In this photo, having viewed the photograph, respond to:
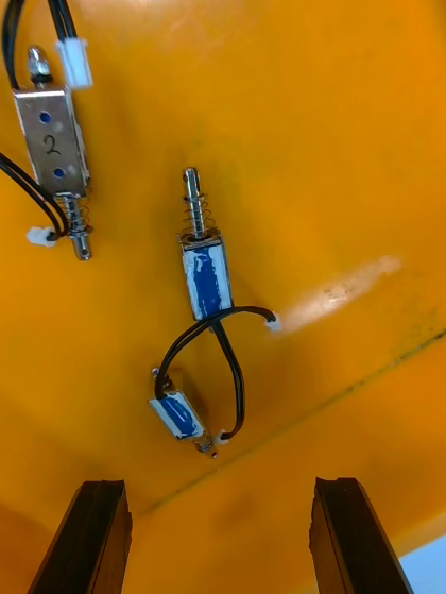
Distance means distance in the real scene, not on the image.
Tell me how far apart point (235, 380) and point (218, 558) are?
8.2 centimetres

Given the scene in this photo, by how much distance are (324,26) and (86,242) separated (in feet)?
0.334

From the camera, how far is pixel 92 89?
12.5 cm

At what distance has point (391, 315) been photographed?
187 millimetres

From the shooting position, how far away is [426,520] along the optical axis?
0.151m

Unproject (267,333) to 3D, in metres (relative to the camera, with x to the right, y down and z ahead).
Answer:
(0.019, 0.015, 0.180)

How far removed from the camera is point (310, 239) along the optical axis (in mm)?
162

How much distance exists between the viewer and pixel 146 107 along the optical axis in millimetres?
130

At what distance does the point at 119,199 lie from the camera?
0.142 m

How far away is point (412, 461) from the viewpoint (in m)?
0.168

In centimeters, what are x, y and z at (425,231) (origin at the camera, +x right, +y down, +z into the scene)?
(8.2, -2.7, 16.9)

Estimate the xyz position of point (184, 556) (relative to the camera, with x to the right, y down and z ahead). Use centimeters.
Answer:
(-1.8, 12.3, 19.7)

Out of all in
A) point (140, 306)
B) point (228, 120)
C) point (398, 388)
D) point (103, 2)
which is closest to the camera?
point (103, 2)

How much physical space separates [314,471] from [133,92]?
0.555 ft

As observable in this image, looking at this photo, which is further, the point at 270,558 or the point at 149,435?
the point at 149,435

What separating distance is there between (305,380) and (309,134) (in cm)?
11.0

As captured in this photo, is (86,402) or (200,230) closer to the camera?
(200,230)

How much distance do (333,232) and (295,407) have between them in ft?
0.296

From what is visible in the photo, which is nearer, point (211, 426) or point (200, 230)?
point (200, 230)

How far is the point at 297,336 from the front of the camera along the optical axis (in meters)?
0.184

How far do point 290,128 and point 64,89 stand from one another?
2.82 inches

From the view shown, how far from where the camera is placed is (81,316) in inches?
6.36

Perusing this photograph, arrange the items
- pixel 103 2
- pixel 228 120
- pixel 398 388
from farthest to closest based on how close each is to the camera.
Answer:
pixel 398 388 > pixel 228 120 > pixel 103 2
